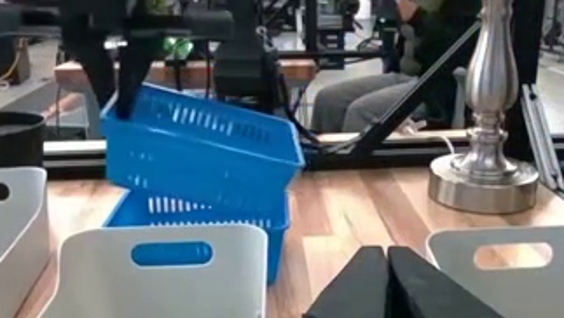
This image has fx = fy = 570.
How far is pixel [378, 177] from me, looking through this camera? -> approx. 73.5 cm
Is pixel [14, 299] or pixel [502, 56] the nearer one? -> pixel [14, 299]
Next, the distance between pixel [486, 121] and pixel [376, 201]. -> approx. 15.7 cm
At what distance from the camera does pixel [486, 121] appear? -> approx. 63.0 cm
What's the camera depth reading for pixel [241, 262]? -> approx. 42.5 cm
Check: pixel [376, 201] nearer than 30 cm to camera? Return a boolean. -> false
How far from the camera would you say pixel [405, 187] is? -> approx. 69.7 cm
